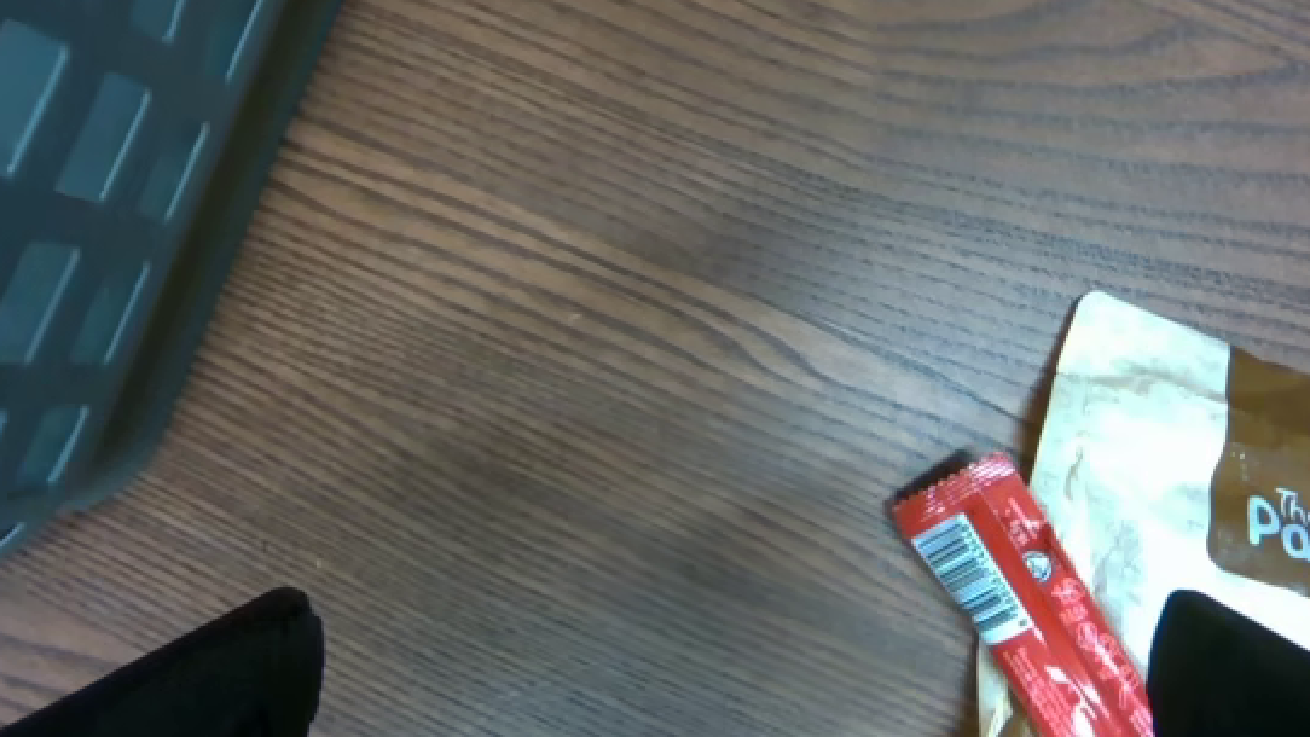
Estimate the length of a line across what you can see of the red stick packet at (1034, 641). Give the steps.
Real size ≈ 2.8 cm
Edge pixels: (999, 663), (1092, 607)
Size in pixels = sqrt((1092 - 999)^2 + (663 - 607)^2) = 109 px
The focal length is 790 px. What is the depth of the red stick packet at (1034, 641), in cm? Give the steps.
Distance = focal length * real size / size in pixels = 790 * 2.8 / 109 = 20.3 cm
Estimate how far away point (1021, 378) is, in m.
0.221
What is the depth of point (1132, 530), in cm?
19.9
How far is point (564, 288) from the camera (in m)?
0.226
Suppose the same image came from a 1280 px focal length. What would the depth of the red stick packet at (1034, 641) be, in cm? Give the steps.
Distance = focal length * real size / size in pixels = 1280 * 2.8 / 109 = 32.9 cm
